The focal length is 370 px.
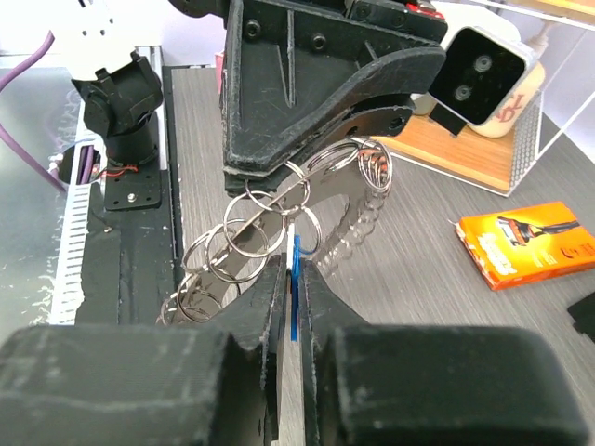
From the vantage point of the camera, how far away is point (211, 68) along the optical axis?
0.691 metres

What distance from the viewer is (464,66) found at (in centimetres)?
20.0

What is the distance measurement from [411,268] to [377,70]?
35.3 centimetres

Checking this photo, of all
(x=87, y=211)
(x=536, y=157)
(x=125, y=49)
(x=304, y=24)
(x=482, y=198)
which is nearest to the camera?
(x=304, y=24)

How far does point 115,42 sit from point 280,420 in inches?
16.88

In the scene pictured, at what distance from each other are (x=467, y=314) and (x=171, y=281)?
0.353m

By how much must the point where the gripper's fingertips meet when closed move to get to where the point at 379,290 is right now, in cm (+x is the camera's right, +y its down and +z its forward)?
(10.1, 6.4, 29.3)

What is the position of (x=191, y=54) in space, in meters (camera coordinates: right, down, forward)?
(-0.221, -0.346, 0.742)

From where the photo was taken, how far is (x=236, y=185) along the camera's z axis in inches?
4.99

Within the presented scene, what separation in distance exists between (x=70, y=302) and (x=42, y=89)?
41.1cm

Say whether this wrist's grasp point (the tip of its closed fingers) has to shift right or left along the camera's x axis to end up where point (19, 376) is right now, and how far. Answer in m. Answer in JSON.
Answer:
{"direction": "left", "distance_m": 0.021}

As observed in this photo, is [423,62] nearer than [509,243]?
Yes

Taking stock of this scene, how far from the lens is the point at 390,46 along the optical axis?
0.553 ft

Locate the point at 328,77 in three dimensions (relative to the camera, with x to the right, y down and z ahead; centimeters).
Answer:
(1.3, -6.3, 15.9)

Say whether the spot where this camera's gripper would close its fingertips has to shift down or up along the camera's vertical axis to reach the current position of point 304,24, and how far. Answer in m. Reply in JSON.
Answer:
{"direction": "up", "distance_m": 0.103}

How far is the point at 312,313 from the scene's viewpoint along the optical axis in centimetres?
8.8

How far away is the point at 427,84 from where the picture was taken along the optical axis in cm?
18.3

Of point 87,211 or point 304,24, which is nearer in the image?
point 304,24

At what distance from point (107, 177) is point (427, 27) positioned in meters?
0.457

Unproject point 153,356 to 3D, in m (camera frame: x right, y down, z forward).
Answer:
(-0.013, 0.012, 0.033)

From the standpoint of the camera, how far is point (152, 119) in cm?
51.8

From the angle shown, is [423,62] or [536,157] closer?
[423,62]

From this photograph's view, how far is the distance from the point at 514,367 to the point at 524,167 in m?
0.589

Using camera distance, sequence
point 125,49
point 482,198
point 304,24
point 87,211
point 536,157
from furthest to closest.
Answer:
point 482,198 → point 536,157 → point 87,211 → point 125,49 → point 304,24

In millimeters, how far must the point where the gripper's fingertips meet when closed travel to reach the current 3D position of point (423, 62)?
113

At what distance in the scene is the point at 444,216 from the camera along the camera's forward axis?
1.719 ft

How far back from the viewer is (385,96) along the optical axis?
178 millimetres
